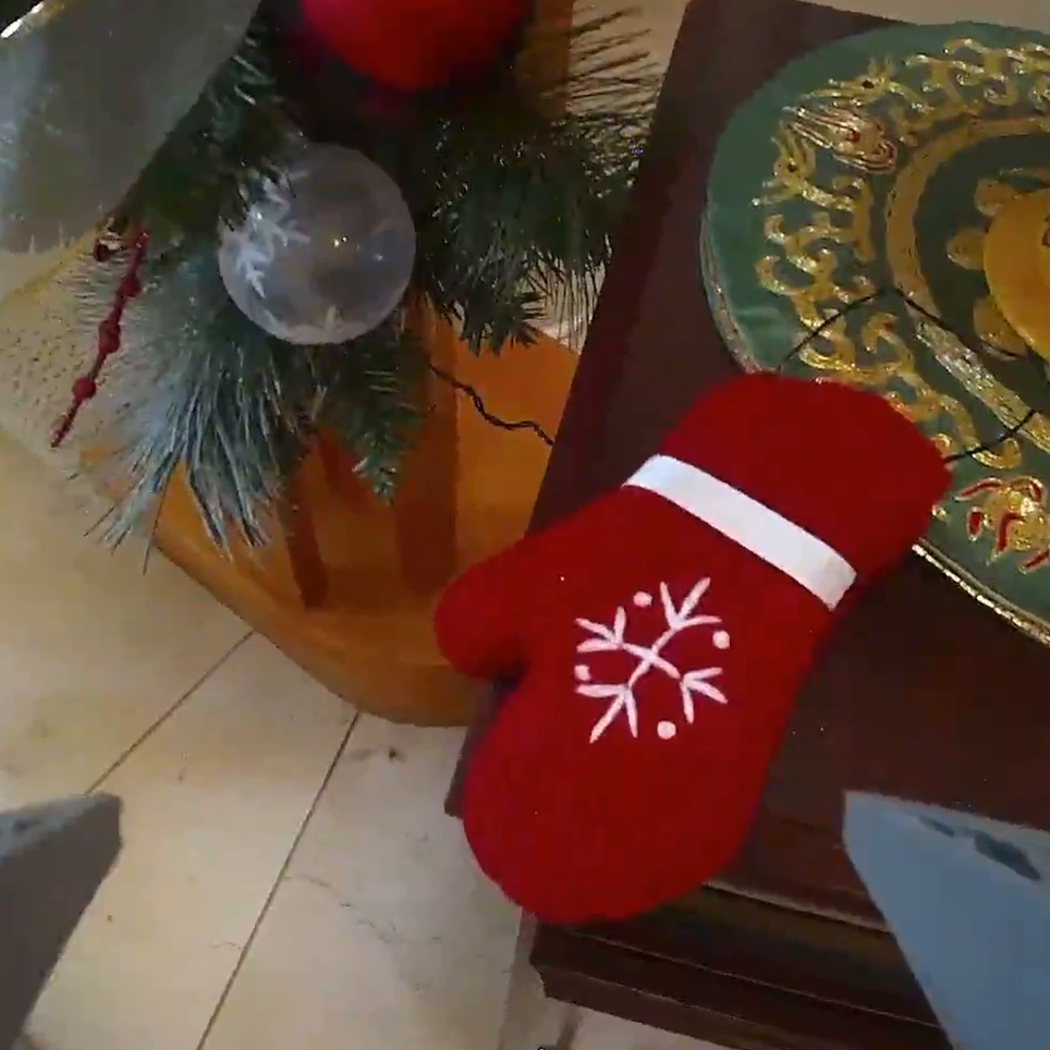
Side to side, the width of the mitten seen at 661,621 is about 6.3 centimetres.
